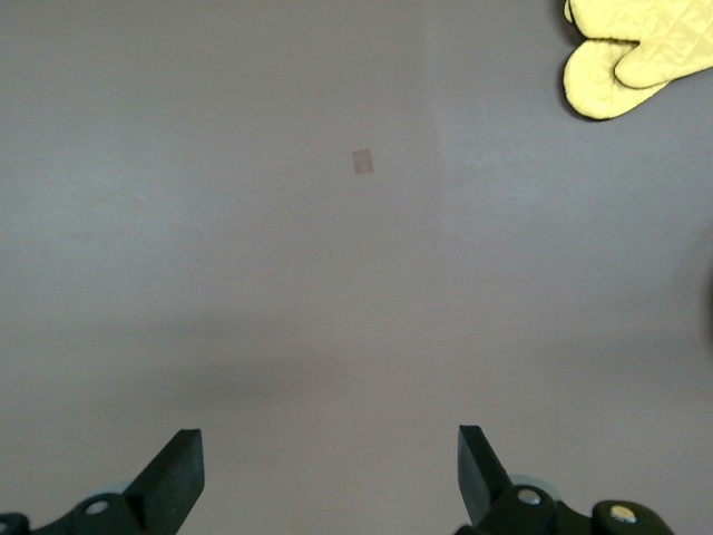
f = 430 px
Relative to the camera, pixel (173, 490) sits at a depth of 0.13 m.
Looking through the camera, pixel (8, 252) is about 0.57 m away.
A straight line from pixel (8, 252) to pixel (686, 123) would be 0.90 m long.
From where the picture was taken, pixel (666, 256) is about 0.56 m away.
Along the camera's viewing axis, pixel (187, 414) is 0.59 m out.
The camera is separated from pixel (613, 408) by 0.58 m.
